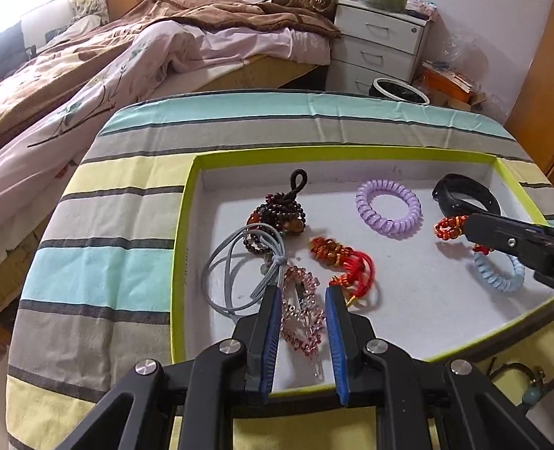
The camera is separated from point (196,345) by 126 millimetres.
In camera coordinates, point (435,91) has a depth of 1103 millimetres.
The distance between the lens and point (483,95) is 1083 millimetres.
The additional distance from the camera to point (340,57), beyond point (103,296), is 939 millimetres.
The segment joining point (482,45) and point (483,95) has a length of 296 millimetres.
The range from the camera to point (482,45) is 938 millimetres.
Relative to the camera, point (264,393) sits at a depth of 70 millimetres.
